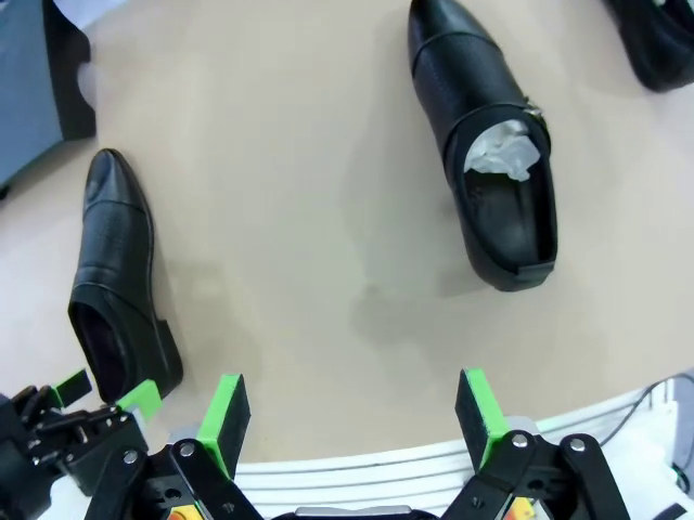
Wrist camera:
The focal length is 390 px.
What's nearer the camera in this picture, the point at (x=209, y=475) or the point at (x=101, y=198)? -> The point at (x=209, y=475)
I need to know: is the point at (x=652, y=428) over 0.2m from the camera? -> Yes
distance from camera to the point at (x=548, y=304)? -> 0.322m
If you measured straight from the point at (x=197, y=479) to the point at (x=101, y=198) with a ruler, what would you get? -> 0.362m
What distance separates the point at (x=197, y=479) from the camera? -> 0.081m
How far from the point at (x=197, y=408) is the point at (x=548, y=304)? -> 0.368m
